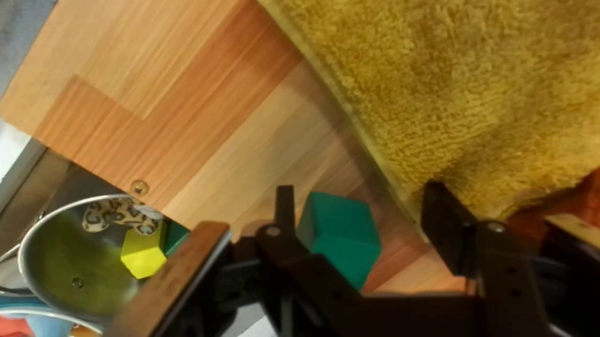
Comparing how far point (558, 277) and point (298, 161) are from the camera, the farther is point (298, 161).
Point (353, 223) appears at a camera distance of 0.169 metres.
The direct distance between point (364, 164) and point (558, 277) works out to 0.085 metres.
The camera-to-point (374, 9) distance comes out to 0.135 metres.
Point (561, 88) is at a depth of 0.144 metres.
